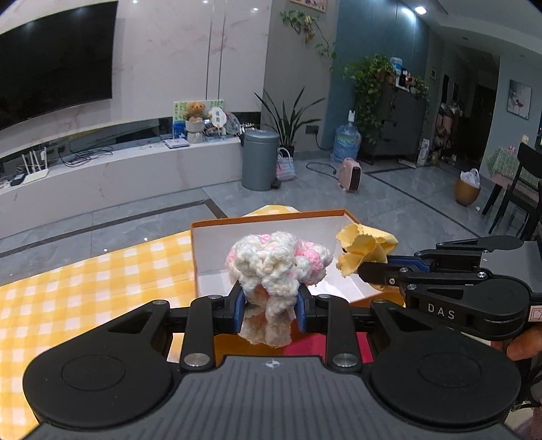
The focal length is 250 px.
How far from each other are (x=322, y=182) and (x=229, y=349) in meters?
1.79

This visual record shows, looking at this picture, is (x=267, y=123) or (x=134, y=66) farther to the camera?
(x=267, y=123)

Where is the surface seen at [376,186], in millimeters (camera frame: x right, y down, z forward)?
(885, -322, 1981)

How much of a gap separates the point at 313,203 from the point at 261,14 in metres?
1.52

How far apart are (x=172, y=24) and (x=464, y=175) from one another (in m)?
2.62

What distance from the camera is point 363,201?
1692mm

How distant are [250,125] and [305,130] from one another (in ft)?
1.96

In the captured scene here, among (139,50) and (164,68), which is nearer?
(139,50)

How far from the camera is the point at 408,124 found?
2.48m

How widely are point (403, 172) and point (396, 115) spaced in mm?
625

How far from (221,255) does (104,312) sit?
229 millimetres

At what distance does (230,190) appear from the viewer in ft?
5.59

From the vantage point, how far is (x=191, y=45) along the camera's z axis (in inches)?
52.62

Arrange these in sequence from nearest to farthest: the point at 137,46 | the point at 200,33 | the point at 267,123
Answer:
the point at 137,46 < the point at 200,33 < the point at 267,123

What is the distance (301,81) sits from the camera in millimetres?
1921

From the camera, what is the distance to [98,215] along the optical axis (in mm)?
1305

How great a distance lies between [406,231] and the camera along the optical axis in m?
1.38

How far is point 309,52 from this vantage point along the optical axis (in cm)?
179.4

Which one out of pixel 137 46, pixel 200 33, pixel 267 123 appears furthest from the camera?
pixel 267 123

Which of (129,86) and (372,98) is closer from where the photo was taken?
(129,86)

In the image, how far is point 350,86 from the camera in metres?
2.17

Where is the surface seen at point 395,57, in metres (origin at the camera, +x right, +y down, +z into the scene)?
(1.482, -1.996, 2.252)

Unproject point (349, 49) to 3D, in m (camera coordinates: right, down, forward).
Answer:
(0.763, -1.708, 1.944)
